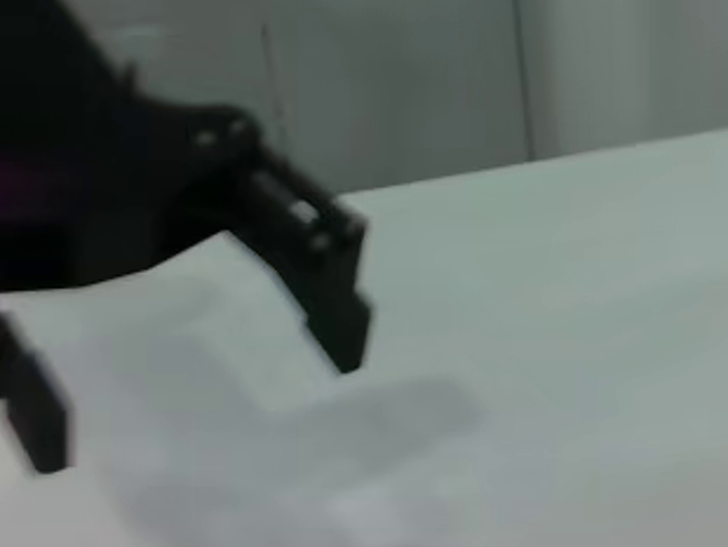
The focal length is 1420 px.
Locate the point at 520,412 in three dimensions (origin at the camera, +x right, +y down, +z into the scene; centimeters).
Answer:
(5.8, 5.2, 53.1)

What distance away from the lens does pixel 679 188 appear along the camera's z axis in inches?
28.34

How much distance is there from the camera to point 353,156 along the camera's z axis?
2.15 meters

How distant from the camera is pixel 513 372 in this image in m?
0.56

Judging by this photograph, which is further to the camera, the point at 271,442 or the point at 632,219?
the point at 632,219

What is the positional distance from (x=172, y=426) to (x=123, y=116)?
23.9 centimetres

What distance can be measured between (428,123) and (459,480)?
1670 mm

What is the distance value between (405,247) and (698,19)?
0.89 metres

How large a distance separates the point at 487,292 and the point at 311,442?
0.14 metres

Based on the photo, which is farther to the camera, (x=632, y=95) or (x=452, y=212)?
(x=632, y=95)

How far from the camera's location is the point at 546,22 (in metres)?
1.96

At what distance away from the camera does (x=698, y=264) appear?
63.3 centimetres

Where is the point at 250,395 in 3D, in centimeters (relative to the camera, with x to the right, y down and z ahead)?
(-4.5, 4.8, 56.7)

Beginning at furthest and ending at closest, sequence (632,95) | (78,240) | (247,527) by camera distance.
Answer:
(632,95) > (247,527) > (78,240)

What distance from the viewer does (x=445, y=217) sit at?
2.351 feet

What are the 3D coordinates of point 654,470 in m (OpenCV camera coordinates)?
(0.099, 0.068, 0.485)

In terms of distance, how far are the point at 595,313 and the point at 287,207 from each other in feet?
0.93

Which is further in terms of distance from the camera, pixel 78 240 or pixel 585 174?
pixel 585 174

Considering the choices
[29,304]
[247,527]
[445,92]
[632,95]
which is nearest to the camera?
[247,527]

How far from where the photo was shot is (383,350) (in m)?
0.59

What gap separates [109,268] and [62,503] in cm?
20.2

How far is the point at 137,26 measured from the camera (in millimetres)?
2059

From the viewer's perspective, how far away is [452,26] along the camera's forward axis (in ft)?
6.80
